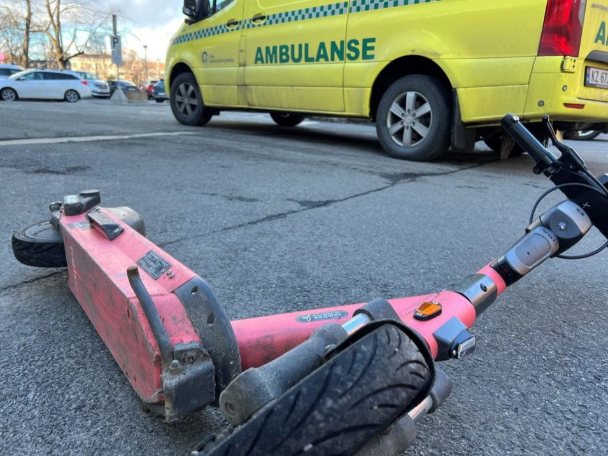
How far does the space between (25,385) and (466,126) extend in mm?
4078

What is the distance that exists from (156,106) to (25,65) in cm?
2721

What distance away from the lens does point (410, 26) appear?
14.6ft

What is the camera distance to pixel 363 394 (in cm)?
62

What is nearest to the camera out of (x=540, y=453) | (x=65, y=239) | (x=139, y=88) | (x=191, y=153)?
(x=540, y=453)

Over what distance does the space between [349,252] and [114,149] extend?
3173 mm

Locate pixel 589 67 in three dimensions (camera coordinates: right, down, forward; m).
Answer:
(2.26, -1.26, 3.78)

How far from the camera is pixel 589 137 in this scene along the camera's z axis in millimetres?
8813

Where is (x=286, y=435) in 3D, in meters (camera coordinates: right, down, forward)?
(-0.02, 0.26, 0.59)

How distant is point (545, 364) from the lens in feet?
4.36

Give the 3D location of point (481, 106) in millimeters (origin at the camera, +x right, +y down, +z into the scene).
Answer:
(1533, -1052, 4137)

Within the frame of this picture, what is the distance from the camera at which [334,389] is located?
2.01 feet

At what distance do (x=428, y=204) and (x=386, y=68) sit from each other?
222cm

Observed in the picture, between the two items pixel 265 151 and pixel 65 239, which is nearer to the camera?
pixel 65 239

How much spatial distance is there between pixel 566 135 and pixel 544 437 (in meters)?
5.35

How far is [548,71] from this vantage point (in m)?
3.71

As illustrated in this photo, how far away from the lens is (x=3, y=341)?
1.31m

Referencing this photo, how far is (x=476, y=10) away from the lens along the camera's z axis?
13.2 ft

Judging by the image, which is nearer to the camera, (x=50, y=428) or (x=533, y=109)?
(x=50, y=428)

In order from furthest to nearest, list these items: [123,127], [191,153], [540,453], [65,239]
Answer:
[123,127], [191,153], [65,239], [540,453]

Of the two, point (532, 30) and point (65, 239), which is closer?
point (65, 239)

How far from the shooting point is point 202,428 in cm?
101

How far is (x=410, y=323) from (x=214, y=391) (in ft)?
1.33
